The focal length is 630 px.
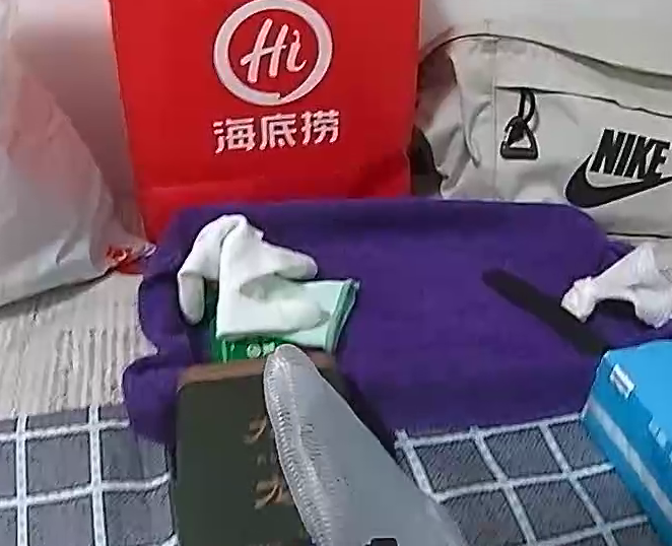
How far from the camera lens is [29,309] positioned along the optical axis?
43.2 cm

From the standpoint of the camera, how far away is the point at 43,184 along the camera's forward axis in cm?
39.2

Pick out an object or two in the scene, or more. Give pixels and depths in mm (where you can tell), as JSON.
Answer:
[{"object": "red paper bag", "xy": [262, 60], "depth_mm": 444}, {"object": "purple towel", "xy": [429, 314], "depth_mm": 428}, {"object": "green cloth", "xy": [335, 309], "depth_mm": 404}, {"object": "translucent mesh pouch", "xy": [348, 496]}, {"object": "grey Nike bag", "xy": [582, 141], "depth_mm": 513}]

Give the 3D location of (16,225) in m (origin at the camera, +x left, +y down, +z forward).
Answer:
(0.213, -0.040, 0.383)

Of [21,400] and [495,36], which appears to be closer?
[21,400]

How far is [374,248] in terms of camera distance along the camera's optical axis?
49.5 cm

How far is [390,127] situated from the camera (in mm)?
500

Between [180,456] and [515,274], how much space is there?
0.315 meters

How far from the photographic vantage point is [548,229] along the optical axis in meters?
0.509

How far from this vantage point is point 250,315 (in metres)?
0.373

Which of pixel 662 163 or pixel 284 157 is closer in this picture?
pixel 284 157

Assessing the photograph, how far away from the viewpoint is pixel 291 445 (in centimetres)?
12.0

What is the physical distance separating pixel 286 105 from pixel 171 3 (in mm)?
119

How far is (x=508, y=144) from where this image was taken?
51.6 cm

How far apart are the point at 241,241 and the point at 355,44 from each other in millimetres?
183

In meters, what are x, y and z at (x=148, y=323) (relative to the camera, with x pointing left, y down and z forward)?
(0.108, 0.027, 0.351)

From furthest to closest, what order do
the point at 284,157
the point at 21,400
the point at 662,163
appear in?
1. the point at 662,163
2. the point at 284,157
3. the point at 21,400

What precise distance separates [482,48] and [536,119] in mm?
77
